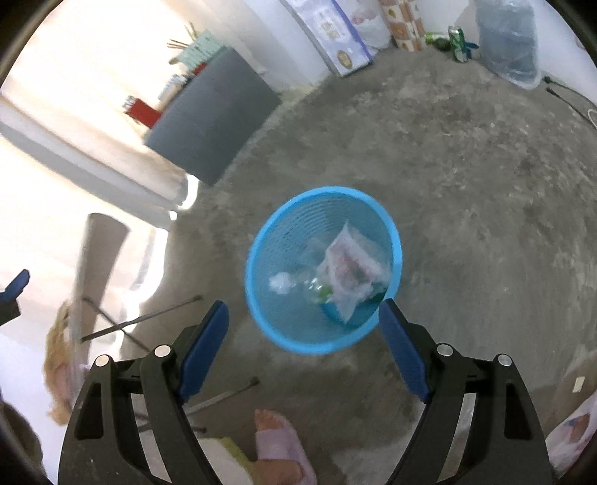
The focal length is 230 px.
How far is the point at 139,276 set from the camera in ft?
3.51

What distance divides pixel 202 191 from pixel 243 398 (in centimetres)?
89.2

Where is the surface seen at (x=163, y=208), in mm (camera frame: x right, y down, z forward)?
(-715, -191, 1000)

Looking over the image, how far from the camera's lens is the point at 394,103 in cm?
62.1

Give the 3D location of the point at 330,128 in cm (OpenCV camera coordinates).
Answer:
(8.8, -40.4, 71.9)

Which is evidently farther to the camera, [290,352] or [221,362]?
[221,362]

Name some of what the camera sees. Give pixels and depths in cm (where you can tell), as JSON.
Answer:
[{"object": "green can", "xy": [458, 43]}, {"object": "concrete floor", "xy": [466, 179], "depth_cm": 43.2}, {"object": "large water jug", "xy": [511, 41]}, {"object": "blue mesh wastebasket", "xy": [261, 246]}]

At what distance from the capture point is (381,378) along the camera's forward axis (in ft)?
1.29

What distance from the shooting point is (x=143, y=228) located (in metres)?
0.99

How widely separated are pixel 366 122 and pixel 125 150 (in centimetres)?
100.4

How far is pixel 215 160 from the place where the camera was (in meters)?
0.91

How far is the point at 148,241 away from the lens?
105.7 centimetres

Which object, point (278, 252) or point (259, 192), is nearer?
point (278, 252)

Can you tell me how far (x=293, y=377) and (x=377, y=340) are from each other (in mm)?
222

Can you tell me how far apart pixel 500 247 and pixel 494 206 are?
3.89 inches

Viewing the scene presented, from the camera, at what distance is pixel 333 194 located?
379 mm

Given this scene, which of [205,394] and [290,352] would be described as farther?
[205,394]

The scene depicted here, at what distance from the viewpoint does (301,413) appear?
0.44 meters
